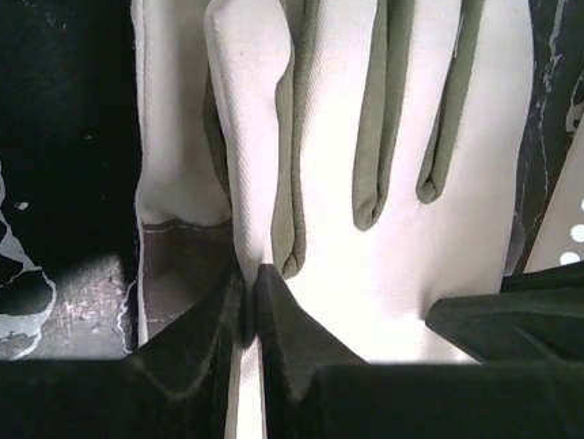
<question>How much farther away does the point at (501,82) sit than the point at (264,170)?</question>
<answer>46 mm.</answer>
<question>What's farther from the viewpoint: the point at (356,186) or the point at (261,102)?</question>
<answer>The point at (356,186).</answer>
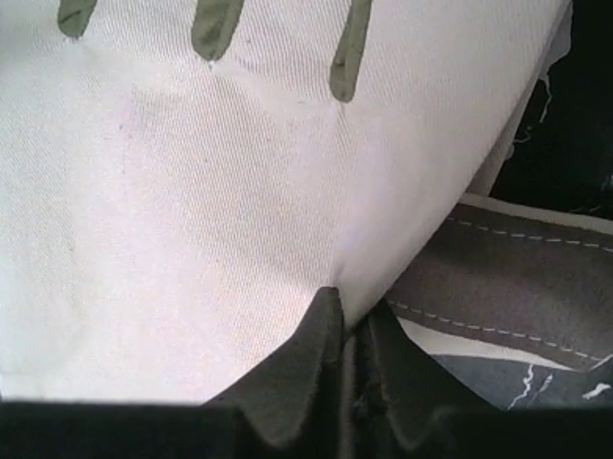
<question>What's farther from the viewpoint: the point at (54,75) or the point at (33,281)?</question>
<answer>The point at (33,281).</answer>
